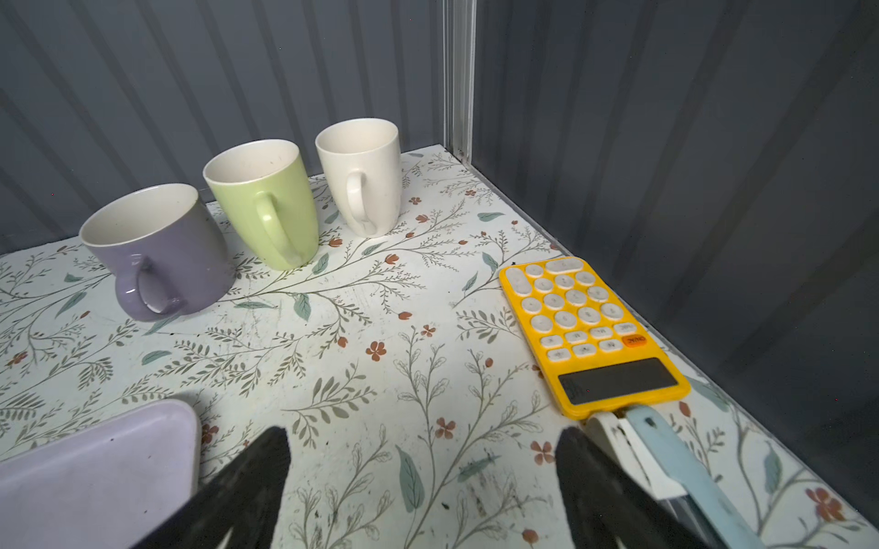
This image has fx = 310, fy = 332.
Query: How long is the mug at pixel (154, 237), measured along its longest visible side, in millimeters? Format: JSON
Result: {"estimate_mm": 118}
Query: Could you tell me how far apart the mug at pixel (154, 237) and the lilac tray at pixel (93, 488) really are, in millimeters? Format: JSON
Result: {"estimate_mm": 160}
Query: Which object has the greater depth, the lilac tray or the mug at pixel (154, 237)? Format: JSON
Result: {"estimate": "mug"}
